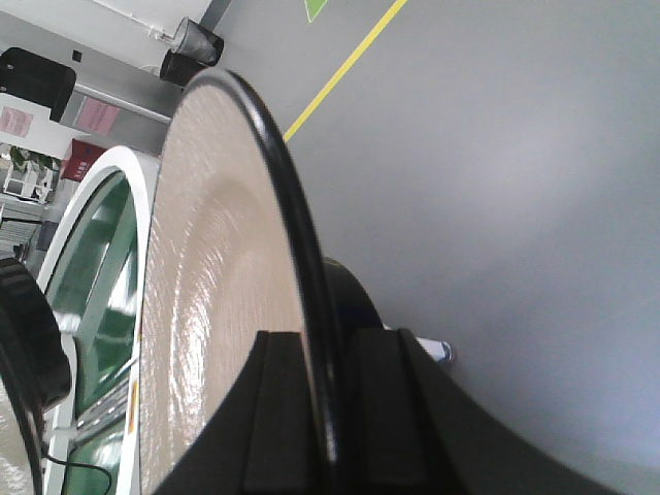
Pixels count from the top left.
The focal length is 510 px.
which is nearer, the spot at pixel (x=109, y=337) or the spot at pixel (x=393, y=18)
Answer:
The spot at pixel (x=109, y=337) is closer.
What's the distance from my viewpoint to the spot at pixel (x=271, y=236)?
Answer:
The camera is 7 in from the spot at pixel (x=271, y=236).
Tell me which of the spot at pixel (x=347, y=38) and the spot at pixel (x=256, y=387) sits nearer to the lens.
Answer:
The spot at pixel (x=256, y=387) is nearer the lens.
Compute the norm of the vector from the spot at pixel (x=347, y=38) to the spot at pixel (x=256, y=387).
Answer:
Around 89 in.
What's the depth to the spot at pixel (x=337, y=316)?
Answer:
4 in, roughly.
Estimate the distance between the camera and the spot at pixel (x=270, y=390).
Answer:
4 in from the camera.
